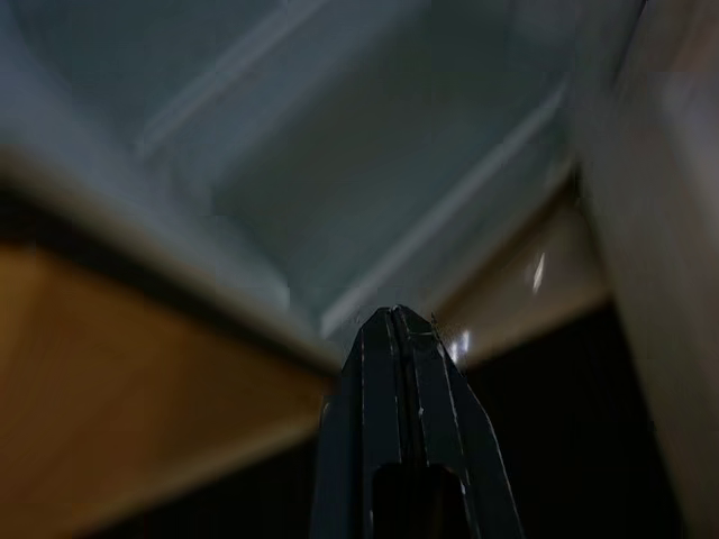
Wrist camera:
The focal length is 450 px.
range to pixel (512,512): 61 mm
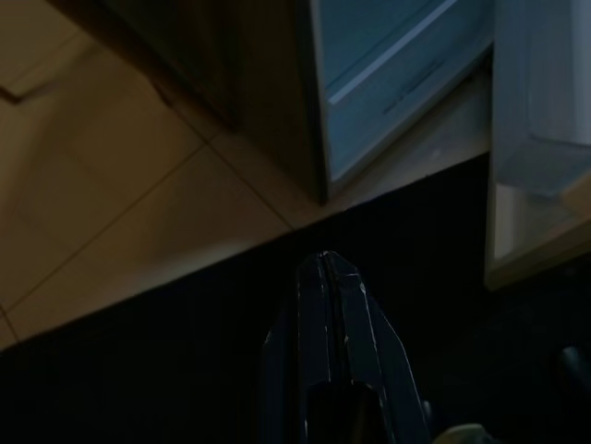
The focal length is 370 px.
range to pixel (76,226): 811 mm
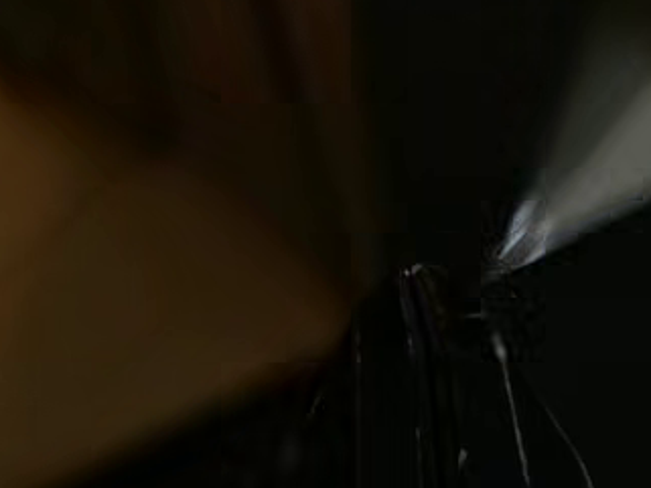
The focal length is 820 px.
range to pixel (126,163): 874 mm
